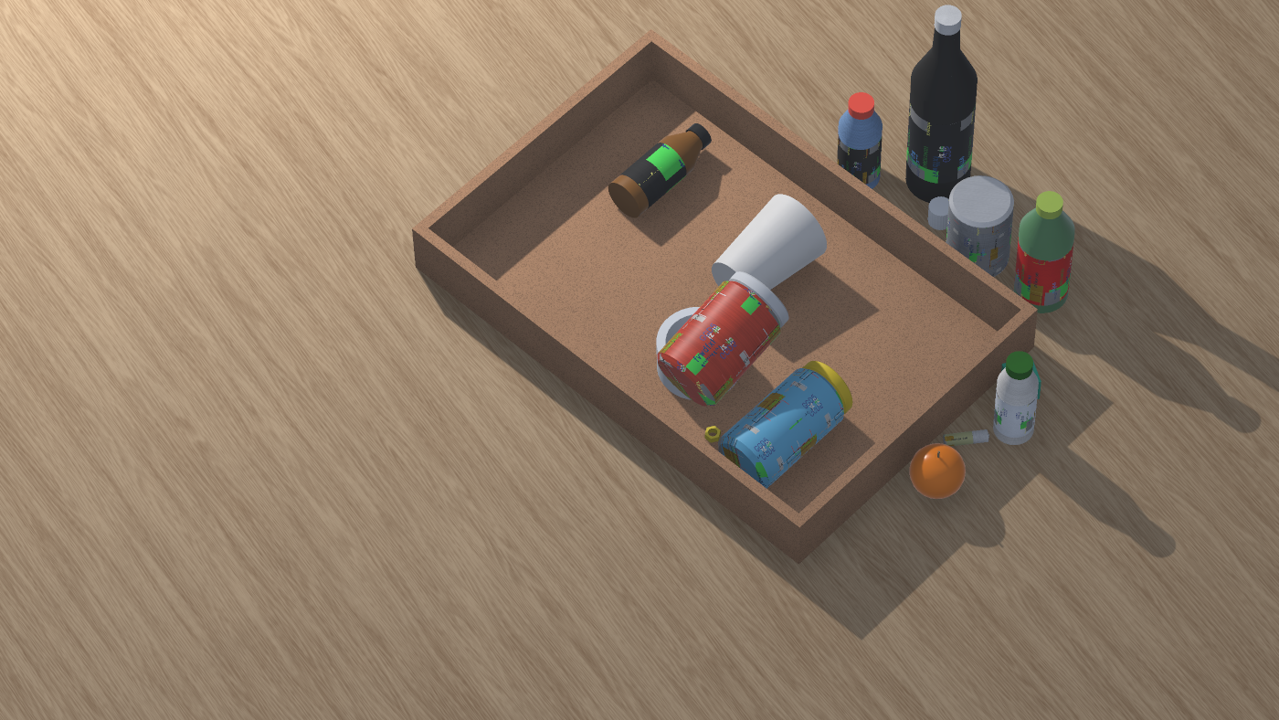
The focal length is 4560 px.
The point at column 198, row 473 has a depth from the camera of 5.13 m.
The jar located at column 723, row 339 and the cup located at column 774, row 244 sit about 0.19 m from each other.
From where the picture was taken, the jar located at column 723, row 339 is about 5.06 m away.
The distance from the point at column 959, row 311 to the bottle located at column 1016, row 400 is 0.21 m.
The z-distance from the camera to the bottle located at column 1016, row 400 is 5.07 m.
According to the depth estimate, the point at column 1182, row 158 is 5.37 m from the camera.
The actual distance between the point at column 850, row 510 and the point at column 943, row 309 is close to 0.30 m.
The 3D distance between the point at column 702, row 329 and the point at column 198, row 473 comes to 0.59 m.
